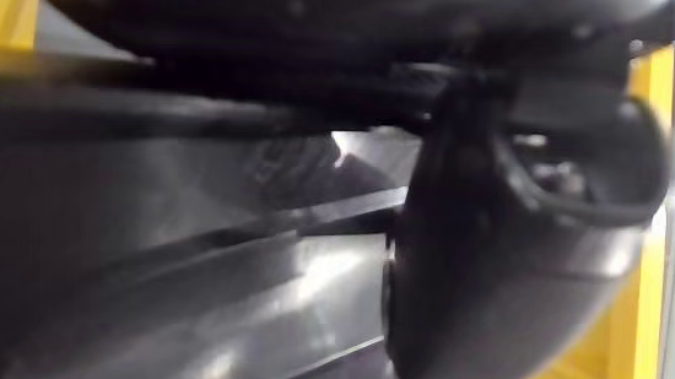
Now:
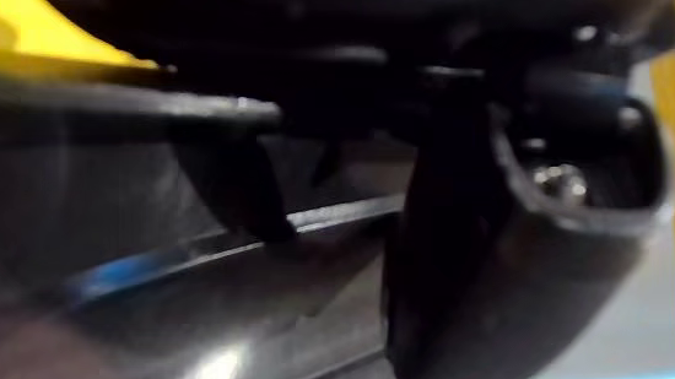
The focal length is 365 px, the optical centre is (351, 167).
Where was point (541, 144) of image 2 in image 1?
on the gripper
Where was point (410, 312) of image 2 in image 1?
on the gripper
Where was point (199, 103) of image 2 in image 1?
moved
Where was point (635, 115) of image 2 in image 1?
on the gripper
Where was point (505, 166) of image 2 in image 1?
on the gripper
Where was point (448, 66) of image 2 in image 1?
on the gripper
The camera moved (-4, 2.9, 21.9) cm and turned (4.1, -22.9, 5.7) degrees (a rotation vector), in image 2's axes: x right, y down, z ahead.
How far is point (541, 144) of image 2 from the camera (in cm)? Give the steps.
Match in image 1: it moves with the camera, so can't triangulate
Depth ≈ 5.0 cm
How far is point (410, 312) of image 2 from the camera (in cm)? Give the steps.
Match in image 1: it moves with the camera, so can't triangulate
Depth ≈ 7.0 cm
